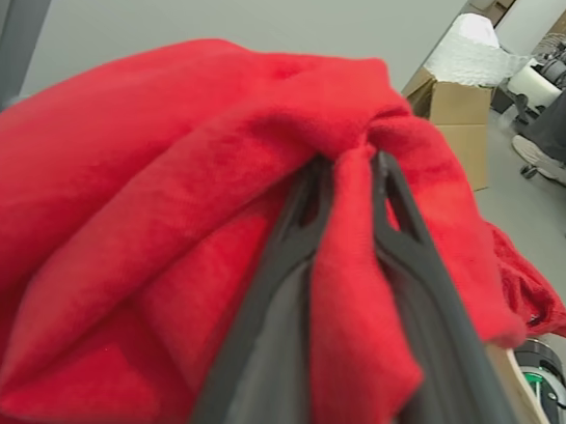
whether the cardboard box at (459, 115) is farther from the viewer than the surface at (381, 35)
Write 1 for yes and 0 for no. 1
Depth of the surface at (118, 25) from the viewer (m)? Roughly 0.597 m.
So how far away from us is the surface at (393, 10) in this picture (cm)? It's roughly 89.6 cm from the lens.
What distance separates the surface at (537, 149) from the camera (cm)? The camera is 194.0 cm from the surface at (537, 149).
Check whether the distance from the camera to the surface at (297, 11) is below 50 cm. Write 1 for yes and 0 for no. 0
